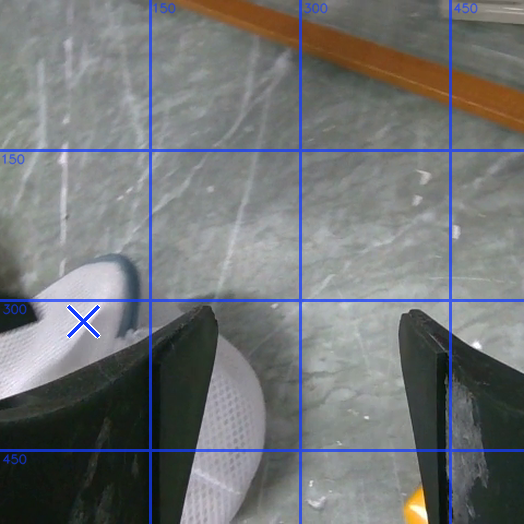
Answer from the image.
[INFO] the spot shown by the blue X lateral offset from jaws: Left by 0.126 meters
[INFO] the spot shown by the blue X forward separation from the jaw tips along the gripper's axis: 0.057 meters
